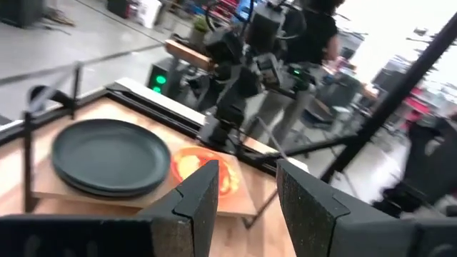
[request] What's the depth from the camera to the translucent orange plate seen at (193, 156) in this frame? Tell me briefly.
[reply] 53.6cm, roughly.
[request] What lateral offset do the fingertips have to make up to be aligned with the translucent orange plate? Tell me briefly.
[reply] Looks like 9.7cm left.
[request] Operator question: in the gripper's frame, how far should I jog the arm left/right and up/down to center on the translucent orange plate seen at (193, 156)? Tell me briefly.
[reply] It's 9.7cm left and 18.5cm down in the gripper's frame.
